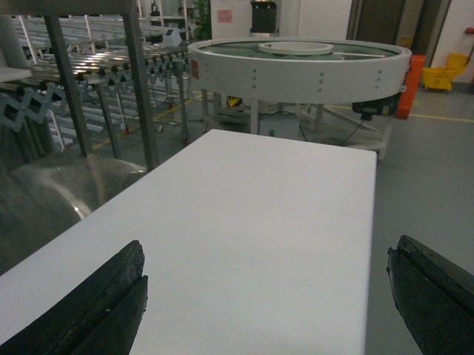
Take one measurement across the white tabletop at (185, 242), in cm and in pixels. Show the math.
Physical size ≈ 52.8 cm
Opposite edges: (49, 242), (370, 242)
Apparent size = 370 − 49 = 321 px
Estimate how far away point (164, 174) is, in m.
0.710
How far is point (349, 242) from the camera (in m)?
0.497
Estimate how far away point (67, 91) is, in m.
1.247
